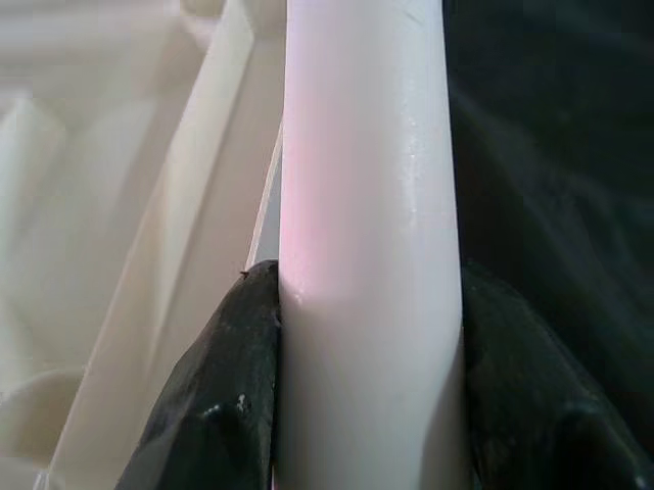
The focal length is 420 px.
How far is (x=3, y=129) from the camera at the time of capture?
0.589 ft

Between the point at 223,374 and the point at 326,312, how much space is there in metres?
0.019

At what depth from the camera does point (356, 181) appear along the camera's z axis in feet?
0.240

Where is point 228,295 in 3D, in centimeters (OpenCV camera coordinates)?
(-1.9, 1.0, 7.8)

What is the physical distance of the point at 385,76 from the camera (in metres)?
0.078

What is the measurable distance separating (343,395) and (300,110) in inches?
2.14

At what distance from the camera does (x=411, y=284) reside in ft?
0.224

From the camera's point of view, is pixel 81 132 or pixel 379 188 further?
pixel 81 132

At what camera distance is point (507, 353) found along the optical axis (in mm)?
61

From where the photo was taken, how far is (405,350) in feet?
0.214

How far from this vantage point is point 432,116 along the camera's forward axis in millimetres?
80

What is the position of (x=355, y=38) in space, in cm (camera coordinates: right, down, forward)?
(0.5, -3.9, 8.0)

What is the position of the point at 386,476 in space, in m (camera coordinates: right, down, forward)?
(0.009, 0.036, 0.062)

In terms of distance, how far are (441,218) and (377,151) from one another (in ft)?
0.056

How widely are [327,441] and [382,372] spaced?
1.4 centimetres

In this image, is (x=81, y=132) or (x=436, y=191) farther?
(x=81, y=132)

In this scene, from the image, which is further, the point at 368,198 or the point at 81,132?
the point at 81,132

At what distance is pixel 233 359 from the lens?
62mm

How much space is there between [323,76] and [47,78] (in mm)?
164

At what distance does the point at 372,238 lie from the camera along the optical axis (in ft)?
0.230
